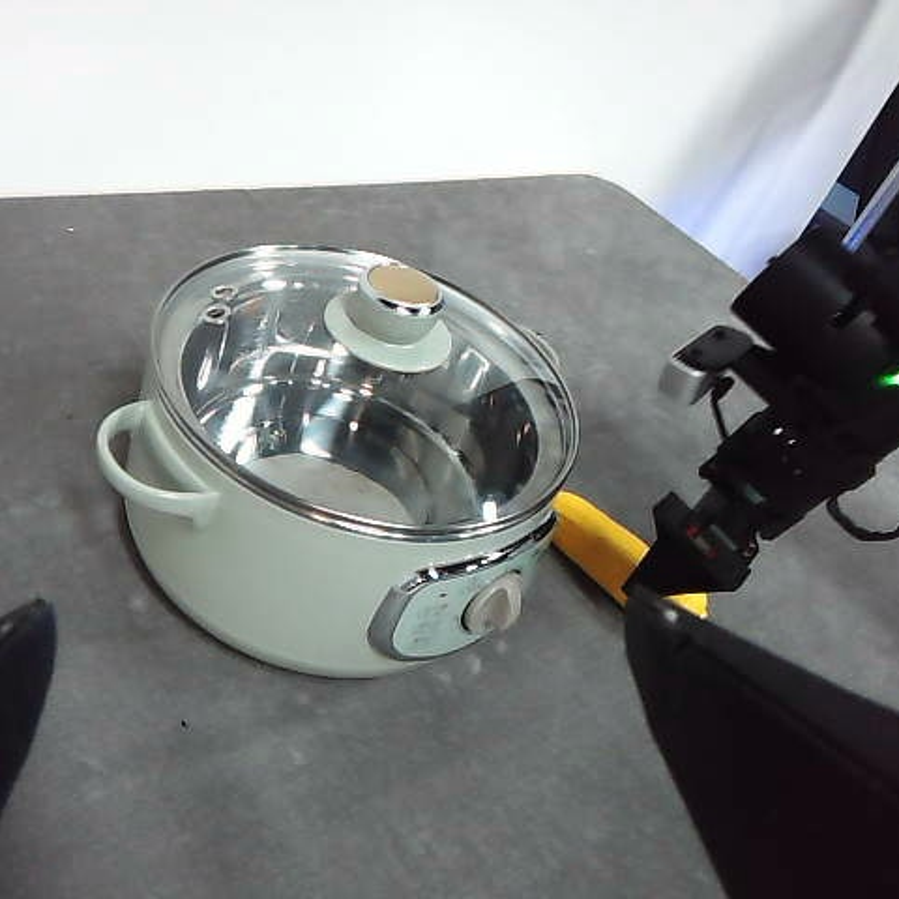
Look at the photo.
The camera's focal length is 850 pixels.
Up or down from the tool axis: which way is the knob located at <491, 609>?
Down.
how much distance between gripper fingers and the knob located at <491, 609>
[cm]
Approximately 31.3 centimeters.
